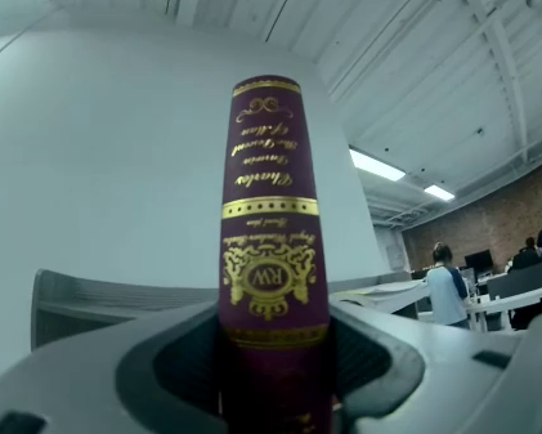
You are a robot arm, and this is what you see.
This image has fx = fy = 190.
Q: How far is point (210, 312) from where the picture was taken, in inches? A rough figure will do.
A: about 4 in
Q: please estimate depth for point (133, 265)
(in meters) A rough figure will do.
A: about 0.37 m
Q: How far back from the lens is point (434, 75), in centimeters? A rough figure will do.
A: about 122 cm
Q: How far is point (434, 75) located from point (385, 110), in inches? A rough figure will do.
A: about 24 in
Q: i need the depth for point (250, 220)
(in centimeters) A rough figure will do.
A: about 10 cm
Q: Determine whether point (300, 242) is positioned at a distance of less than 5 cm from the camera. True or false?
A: false
